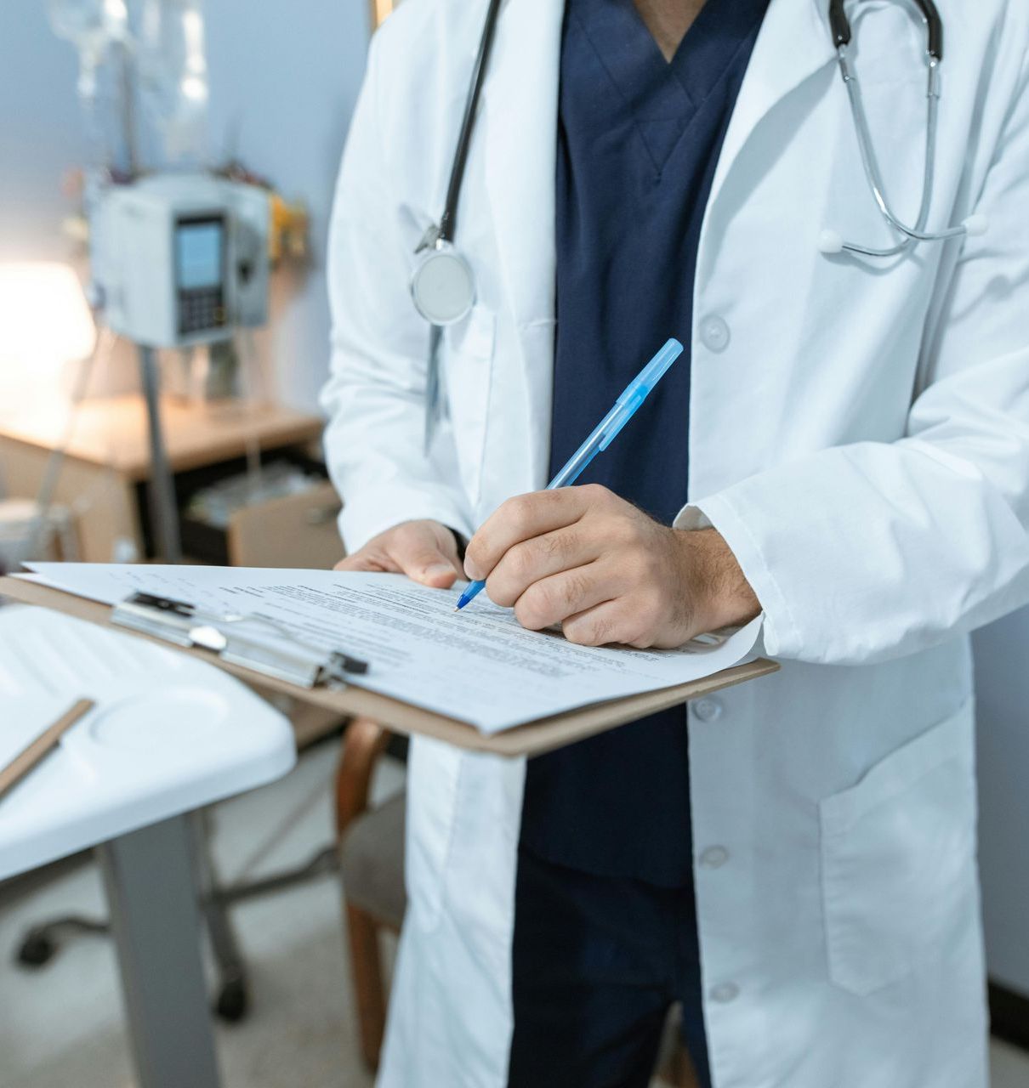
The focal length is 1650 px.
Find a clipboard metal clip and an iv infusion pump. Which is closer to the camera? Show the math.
Clipboard metal clip: pixel (237, 641), depth ≈ 65.5 cm
Iv infusion pump: pixel (181, 259), depth ≈ 149.7 cm
Compare the depths: 65.5 < 149.7
Closer: clipboard metal clip
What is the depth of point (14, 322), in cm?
187.6
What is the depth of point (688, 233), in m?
0.866
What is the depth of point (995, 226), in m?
0.804
